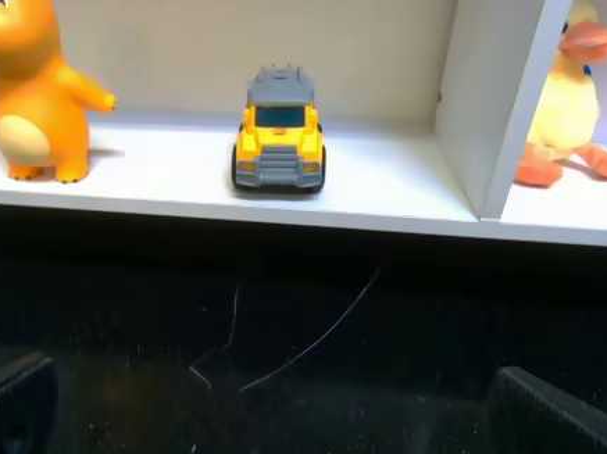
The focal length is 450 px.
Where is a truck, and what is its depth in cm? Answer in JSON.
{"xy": [279, 131], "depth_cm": 28.4}
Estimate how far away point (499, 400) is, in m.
0.09
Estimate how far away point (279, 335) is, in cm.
32.5
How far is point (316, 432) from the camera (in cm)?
25.8
